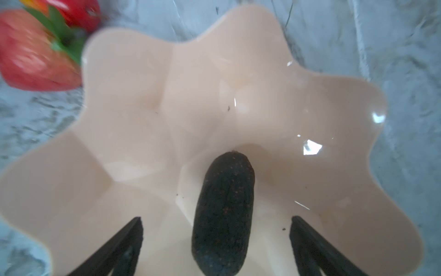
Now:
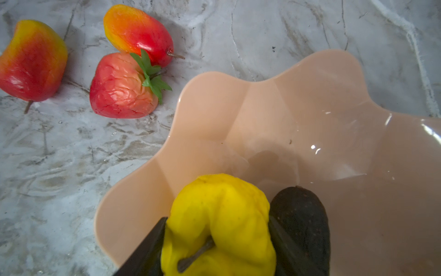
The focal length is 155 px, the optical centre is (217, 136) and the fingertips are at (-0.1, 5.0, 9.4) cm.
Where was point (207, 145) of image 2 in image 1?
[138, 115]
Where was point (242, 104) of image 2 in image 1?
[170, 69]
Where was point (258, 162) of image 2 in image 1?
[199, 131]
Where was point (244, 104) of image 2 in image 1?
[172, 68]
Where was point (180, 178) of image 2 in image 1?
[111, 151]
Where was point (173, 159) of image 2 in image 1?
[97, 131]
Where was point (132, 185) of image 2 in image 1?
[44, 159]
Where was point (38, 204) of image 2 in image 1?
out of view
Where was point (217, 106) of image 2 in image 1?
[139, 71]
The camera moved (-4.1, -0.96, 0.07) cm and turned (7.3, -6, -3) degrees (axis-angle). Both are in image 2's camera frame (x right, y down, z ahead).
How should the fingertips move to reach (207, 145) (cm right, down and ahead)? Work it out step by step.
Match in image 1: (138, 115)
Lens distortion: small
With the camera's turn undone = (138, 115) rotated by (-7.3, 6, 3) degrees = (159, 132)
Shift in x = 159 - 207 = -48 px
Pixels from centre = 159 - 217 = -58 px
Depth = (focal length × move right - pixels from centre × move ahead) / shift = (155 × (-4.1) - (-58) × 0.07) / (-48) = (-635.5 - (-4.06)) / (-48) = -631.44 / (-48) = 13.2 cm
Right of the camera = (x - centre x) × depth / focal length = (207 - 217) × 13.2 / 155 = -0.9 cm
Down from the camera = (y - centre y) × depth / focal length = (145 - 136) × 13.2 / 155 = 0.8 cm
From the fingertips = (right, down, depth) - fingertips = (-0.9, 0.8, 13.2) - (-0.1, 5.0, 9.4) = (-0.8, -4.2, 3.8) cm
Between the fingers? no
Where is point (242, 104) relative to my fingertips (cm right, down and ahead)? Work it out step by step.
Match in image 1: (170, 69)
Lens distortion: small
With the camera's turn undone = (170, 69) rotated by (-7.3, 6, 3) degrees = (192, 91)
Shift in x = 192 - 242 = -50 px
Pixels from centre = 192 - 217 = -25 px
Depth = (focal length × move right - pixels from centre × move ahead) / shift = (155 × (-4.1) - (-25) × 0.07) / (-50) = (-635.5 - (-1.75)) / (-50) = -633.75 / (-50) = 12.7 cm
Right of the camera ≈ 2.1 cm
Down from the camera ≈ -2.4 cm
From the fingertips = (right, down, depth) - fingertips = (2.1, -2.4, 12.7) - (-0.1, 5.0, 9.4) = (2.2, -7.4, 3.3) cm
Between the fingers? no
